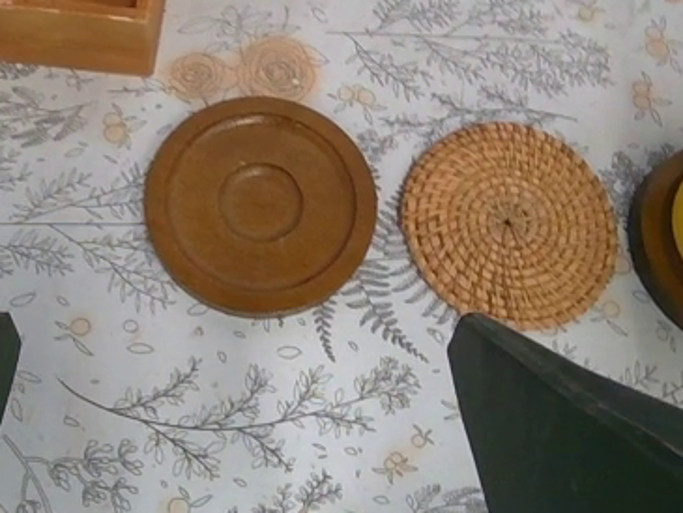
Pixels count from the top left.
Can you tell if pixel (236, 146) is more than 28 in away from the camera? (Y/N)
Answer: N
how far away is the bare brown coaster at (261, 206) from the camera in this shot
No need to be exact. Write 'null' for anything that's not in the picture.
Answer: Roughly 13 in from the viewpoint.
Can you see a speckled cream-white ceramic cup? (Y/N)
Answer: N
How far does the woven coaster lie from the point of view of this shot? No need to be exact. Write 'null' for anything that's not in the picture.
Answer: 14 in, roughly.
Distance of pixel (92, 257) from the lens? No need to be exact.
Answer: Close to 13 in.
